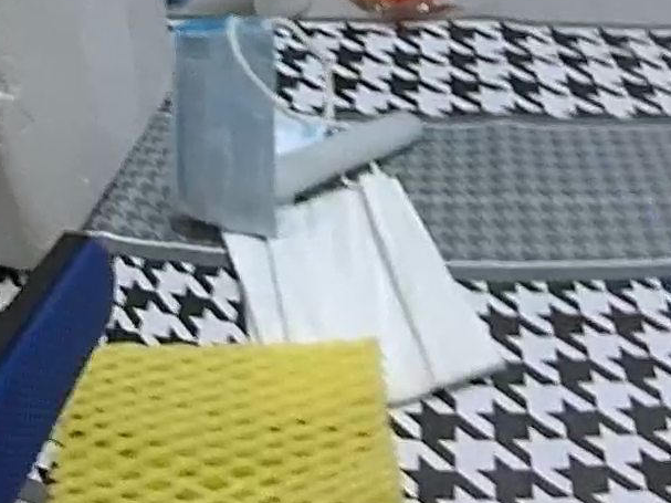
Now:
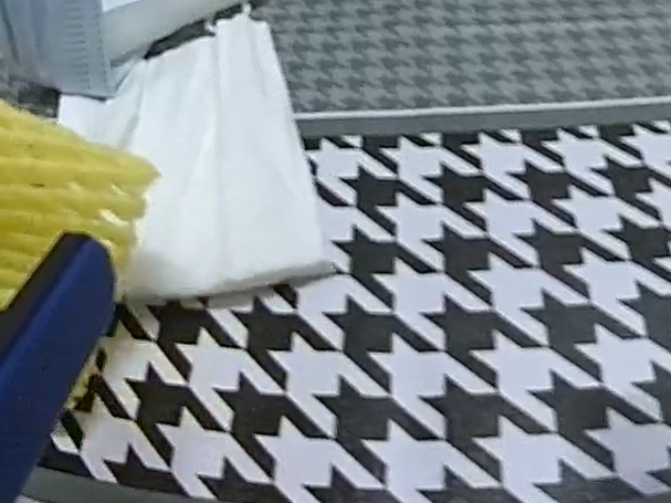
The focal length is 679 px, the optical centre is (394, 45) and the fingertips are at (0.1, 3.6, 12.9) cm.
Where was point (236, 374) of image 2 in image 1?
[415, 457]
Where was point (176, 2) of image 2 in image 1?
[319, 159]
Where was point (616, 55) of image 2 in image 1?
[670, 223]
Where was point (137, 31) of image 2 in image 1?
[287, 181]
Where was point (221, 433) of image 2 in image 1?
[412, 500]
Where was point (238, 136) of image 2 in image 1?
[408, 280]
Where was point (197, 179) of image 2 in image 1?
[383, 316]
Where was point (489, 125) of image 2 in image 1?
[581, 276]
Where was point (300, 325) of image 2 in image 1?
[460, 421]
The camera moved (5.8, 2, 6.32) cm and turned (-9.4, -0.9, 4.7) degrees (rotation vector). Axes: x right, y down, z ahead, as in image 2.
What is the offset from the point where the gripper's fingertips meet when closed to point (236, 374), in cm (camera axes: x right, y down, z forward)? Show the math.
Match in image 1: (415, 457)
Lens distortion: too large to triangulate
Estimated depth ≈ 14.8 cm
Right of the camera ≈ -3.9 cm
Down from the camera ≈ 8.0 cm
Offset = (right, down, depth) - fingertips = (-3.9, 8.0, 14.8) - (0.1, 3.6, 12.9) = (-4.0, 4.4, 1.9) cm
Would closing now pinch that exact spot? no
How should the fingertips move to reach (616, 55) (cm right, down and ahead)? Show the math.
Match in image 1: (670, 223)
Lens distortion: too large to triangulate
Estimated depth ≈ 23.2 cm
Right of the camera ≈ 7.9 cm
Down from the camera ≈ 0.4 cm
Offset = (right, down, depth) - fingertips = (7.9, 0.4, 23.2) - (0.1, 3.6, 12.9) = (7.8, -3.2, 10.3) cm
Would closing now pinch that exact spot? no
